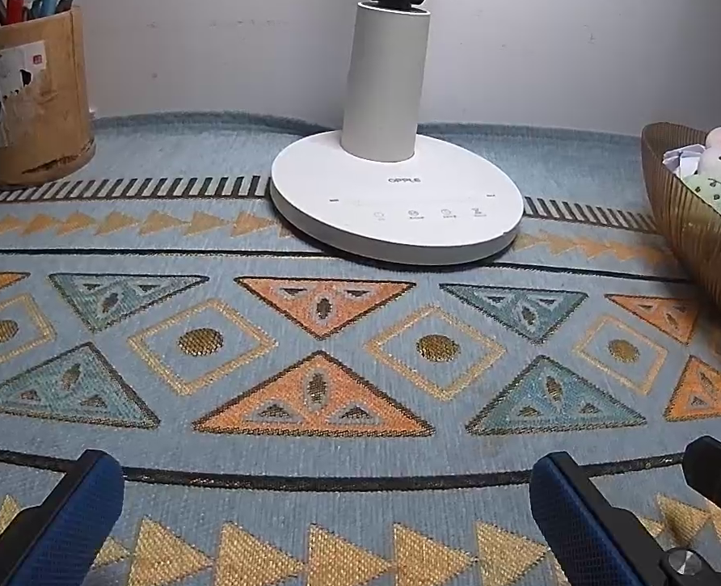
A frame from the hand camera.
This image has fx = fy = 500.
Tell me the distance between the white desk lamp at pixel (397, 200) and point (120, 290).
15.7 cm

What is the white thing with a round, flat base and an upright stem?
A desk lamp's base

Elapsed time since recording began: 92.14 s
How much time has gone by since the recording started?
92.14 s

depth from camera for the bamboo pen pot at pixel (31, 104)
25.9 cm

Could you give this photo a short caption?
A white lamp base stands on a patterned blue tablecloth between two containers.

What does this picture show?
A robot gripper's view of a table covered in a blue cloth with triangles and diamonds, with a round white lamp base near the back, a wooden holder of pens on the left and a brown ribbed container on the right.

